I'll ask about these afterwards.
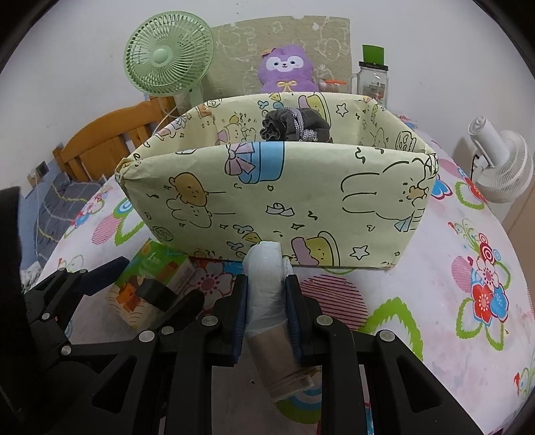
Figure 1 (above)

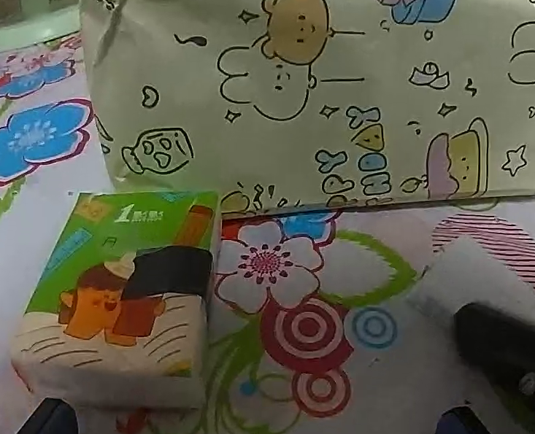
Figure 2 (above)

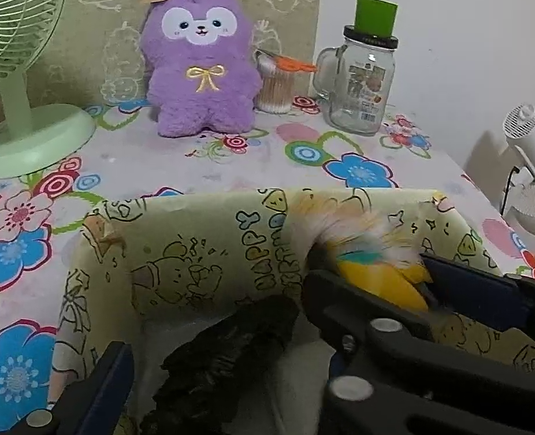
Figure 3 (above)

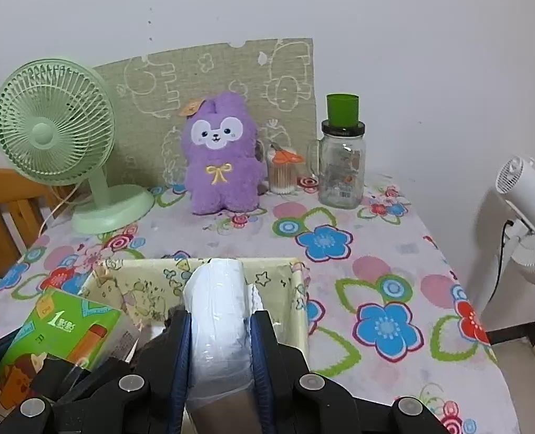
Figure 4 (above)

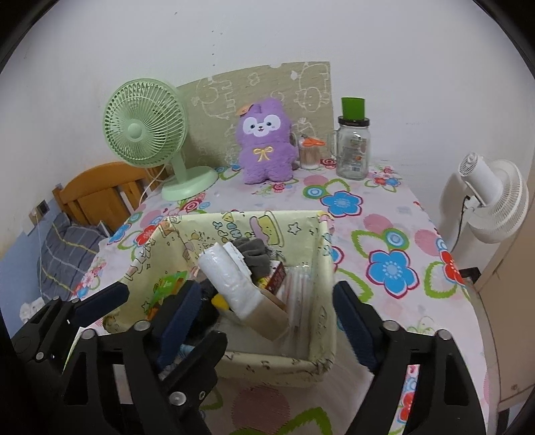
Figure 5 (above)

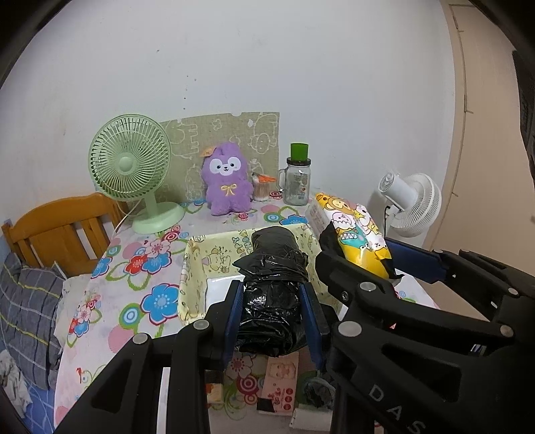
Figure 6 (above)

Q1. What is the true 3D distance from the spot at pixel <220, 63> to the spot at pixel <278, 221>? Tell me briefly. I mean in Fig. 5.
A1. Estimated: 49.9 cm.

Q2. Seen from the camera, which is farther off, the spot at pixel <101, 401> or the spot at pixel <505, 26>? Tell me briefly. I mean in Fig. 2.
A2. The spot at pixel <505, 26> is farther.

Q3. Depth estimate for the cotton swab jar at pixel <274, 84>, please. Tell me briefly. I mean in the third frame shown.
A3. 46.4 cm or so.

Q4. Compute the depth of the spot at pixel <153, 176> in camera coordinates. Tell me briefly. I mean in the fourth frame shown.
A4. About 67.7 cm from the camera.

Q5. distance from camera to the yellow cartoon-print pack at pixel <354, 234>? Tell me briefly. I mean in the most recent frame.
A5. Roughly 11.8 cm from the viewpoint.

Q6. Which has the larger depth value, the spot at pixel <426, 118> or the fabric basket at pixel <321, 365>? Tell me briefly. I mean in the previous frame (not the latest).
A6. Probably the spot at pixel <426, 118>.

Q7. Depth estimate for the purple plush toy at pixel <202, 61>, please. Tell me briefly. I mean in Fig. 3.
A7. Estimated at 38.0 cm.

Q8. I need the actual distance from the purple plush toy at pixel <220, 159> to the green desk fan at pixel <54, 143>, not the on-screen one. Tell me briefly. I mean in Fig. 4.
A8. 26.9 cm or so.

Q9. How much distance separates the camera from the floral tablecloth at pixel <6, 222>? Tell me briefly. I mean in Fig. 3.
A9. Roughly 27.2 cm from the viewpoint.

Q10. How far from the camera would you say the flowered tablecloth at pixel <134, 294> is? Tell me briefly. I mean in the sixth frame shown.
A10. Roughly 32.3 cm.

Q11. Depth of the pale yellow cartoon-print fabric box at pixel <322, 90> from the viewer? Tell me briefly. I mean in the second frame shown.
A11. That's 13.9 cm.

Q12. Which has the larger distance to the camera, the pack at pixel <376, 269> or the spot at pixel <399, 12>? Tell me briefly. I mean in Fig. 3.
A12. The spot at pixel <399, 12>, by depth.

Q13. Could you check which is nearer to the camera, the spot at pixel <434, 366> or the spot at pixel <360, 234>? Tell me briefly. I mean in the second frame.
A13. The spot at pixel <434, 366> sits closer.

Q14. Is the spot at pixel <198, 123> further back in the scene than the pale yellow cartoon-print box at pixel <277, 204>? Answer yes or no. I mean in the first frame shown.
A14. yes

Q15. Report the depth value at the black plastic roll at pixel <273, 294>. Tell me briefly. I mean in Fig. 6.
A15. Roughly 11.3 cm from the viewpoint.

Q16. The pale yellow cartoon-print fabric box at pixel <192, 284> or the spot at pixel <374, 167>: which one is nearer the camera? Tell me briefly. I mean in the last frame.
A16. the pale yellow cartoon-print fabric box at pixel <192, 284>

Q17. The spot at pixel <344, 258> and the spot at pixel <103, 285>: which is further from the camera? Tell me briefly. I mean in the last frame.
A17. The spot at pixel <103, 285>, it's more distant.

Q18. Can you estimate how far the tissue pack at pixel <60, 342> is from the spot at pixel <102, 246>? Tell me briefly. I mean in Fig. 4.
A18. Straight line: 42.8 cm.

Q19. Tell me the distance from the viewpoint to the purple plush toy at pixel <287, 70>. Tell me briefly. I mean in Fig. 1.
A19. That's 37.5 cm.

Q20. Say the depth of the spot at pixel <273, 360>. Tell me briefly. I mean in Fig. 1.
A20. 8.4 cm from the camera.

